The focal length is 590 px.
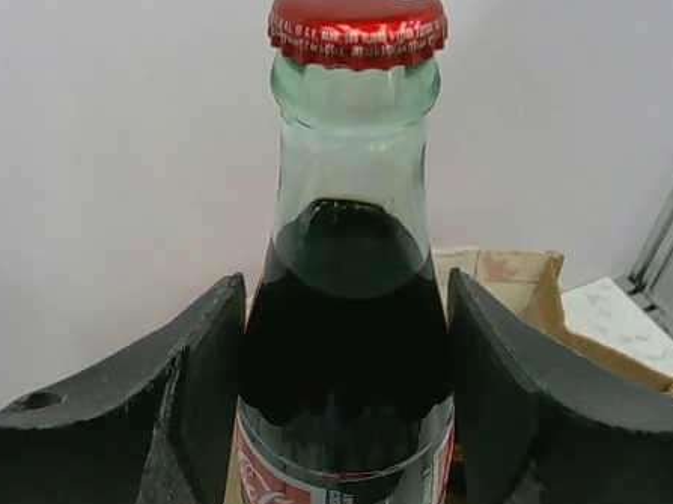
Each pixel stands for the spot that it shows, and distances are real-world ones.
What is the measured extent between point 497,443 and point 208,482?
0.053 m

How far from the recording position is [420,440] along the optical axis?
5.06 inches

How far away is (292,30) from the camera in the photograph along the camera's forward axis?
0.303 ft

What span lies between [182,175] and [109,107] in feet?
0.227

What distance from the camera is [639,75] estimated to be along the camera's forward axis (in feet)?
1.717

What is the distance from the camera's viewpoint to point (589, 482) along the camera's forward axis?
0.059 meters

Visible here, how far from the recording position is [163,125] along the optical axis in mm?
372

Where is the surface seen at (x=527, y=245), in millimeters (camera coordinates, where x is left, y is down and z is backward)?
(-208, -7, -635)

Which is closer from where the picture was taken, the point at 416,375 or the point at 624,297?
the point at 416,375

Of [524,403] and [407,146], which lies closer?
[524,403]

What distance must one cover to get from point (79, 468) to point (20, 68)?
0.317 meters

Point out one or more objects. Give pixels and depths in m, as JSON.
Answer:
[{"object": "cola bottle", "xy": [347, 349], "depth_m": 0.117}]

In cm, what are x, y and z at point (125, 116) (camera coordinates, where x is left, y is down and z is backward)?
(12.8, -8.3, -35.8)

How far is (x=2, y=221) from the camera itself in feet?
1.221

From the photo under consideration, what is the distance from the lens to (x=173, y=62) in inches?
13.67

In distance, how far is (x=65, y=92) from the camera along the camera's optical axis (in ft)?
1.097

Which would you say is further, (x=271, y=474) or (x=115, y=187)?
(x=115, y=187)

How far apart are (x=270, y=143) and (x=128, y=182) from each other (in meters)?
0.098
